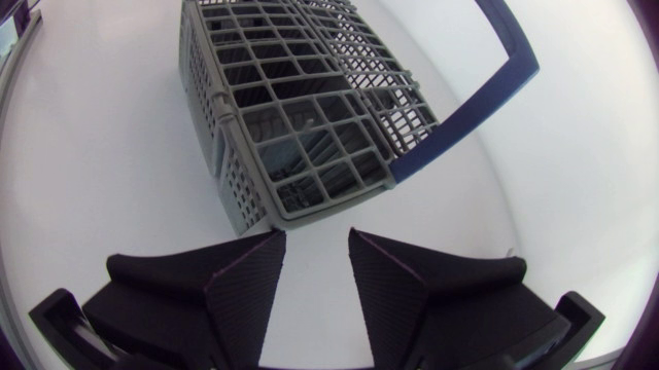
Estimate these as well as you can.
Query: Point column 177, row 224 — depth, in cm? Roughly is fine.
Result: Approximately 16 centimeters.
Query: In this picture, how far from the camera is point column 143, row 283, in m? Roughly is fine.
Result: Close to 0.03 meters.
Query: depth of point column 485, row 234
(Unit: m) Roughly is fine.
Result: The depth is 0.36 meters.
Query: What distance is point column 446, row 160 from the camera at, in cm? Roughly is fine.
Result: Looks like 37 centimeters.
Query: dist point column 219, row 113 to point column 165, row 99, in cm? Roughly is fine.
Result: 16 centimeters or so.
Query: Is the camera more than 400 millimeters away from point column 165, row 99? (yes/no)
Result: No.
